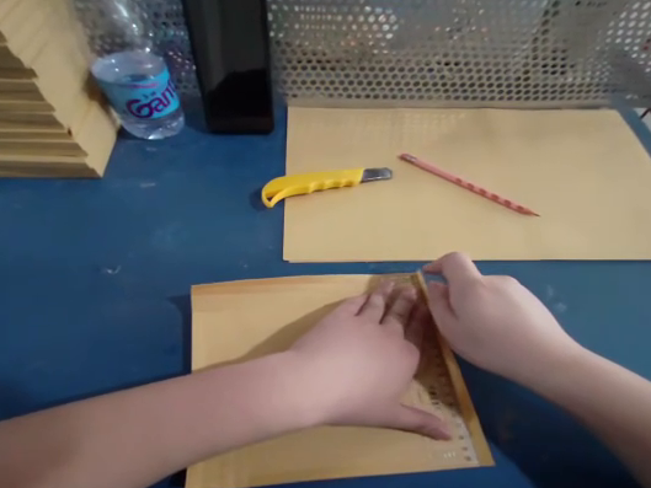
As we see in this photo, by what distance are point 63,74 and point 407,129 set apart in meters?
0.37

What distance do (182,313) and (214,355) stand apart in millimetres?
63

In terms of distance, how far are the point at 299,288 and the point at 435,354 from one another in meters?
0.14

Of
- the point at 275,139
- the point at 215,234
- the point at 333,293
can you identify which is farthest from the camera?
the point at 275,139

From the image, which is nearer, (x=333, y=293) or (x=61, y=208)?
(x=333, y=293)

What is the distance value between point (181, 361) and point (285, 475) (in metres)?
0.14

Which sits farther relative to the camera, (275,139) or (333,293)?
(275,139)

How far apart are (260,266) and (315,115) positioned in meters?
0.30

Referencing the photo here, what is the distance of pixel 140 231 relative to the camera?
39.8 cm

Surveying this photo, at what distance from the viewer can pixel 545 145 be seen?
523mm

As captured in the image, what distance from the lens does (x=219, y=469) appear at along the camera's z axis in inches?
9.12

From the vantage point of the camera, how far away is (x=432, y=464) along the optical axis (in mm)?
247

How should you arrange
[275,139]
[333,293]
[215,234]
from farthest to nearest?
[275,139], [215,234], [333,293]

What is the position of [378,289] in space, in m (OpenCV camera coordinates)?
(0.047, 0.053, 0.344)

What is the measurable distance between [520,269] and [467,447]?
0.731 feet

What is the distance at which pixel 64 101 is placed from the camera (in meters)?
0.40

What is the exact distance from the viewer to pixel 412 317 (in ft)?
1.05

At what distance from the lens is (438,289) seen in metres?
0.31

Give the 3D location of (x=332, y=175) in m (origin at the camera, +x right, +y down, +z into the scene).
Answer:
(0.007, -0.093, 0.443)

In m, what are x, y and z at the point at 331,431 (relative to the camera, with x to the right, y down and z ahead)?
(0.005, 0.184, 0.264)

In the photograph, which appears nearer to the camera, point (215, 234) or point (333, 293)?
point (333, 293)

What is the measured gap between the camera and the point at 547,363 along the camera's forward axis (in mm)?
234

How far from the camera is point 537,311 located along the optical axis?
27.0 cm
